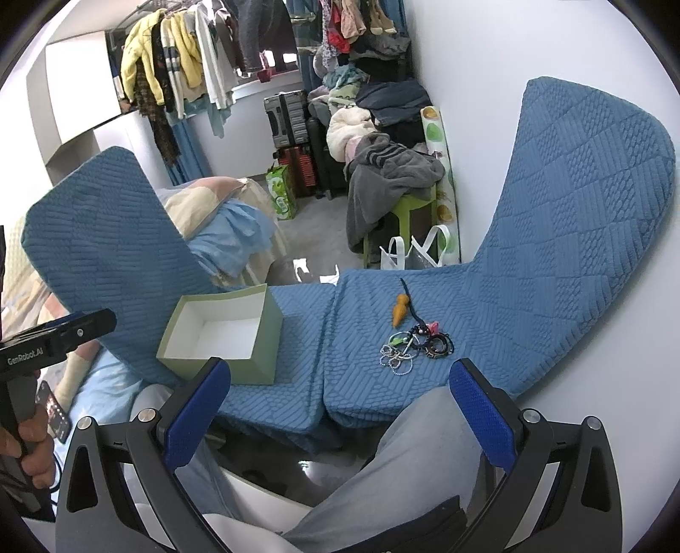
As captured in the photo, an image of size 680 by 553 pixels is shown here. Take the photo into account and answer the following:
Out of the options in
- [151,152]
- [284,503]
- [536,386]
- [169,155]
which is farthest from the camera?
[151,152]

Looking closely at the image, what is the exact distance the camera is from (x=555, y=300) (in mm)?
292

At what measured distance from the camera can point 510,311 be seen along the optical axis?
1.428 feet

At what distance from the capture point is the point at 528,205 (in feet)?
1.192

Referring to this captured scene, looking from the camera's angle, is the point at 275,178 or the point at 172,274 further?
the point at 275,178

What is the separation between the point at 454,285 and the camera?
602 millimetres

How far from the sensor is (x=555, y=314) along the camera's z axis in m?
0.289

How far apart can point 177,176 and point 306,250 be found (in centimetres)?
182.3

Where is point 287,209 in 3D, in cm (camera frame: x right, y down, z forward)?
(-33.1, -50.2, 168.9)

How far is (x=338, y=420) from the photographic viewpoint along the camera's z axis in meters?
0.454

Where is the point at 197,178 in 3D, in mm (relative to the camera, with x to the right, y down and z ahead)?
(-1416, -1078, 2228)

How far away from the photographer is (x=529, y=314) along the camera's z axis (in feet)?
1.197

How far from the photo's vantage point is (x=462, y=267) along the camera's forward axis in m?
0.613

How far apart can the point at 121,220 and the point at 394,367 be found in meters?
0.643

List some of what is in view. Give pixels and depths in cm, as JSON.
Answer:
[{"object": "orange carrot-shaped charm", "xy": [400, 313], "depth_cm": 54.2}, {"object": "pale green open box", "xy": [221, 336], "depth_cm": 58.7}, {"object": "blue quilted mat", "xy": [531, 298], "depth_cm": 36.3}]

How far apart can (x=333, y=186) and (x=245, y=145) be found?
1155 millimetres

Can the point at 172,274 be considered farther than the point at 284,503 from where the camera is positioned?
Yes

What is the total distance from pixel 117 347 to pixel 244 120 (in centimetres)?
235.7
